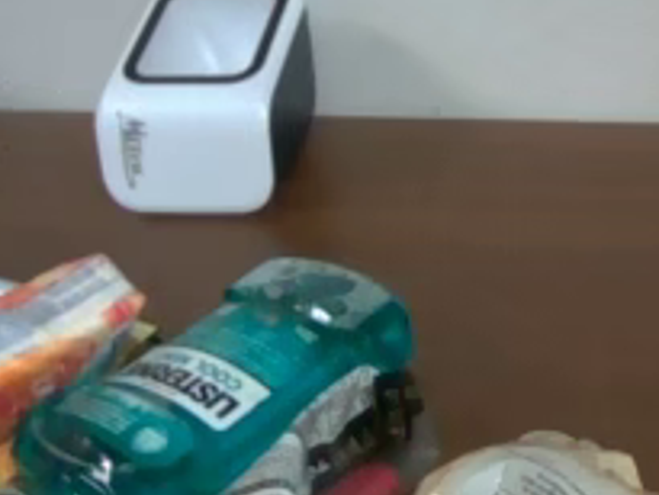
which is deeper the point at column 515, row 441 or the point at column 126, row 20

the point at column 126, row 20

What is the depth value of the point at column 371, row 46 (centimeters)?

63.7 cm

Estimate the camera's range to the point at column 470, row 155. [centimeters]

59.3 cm

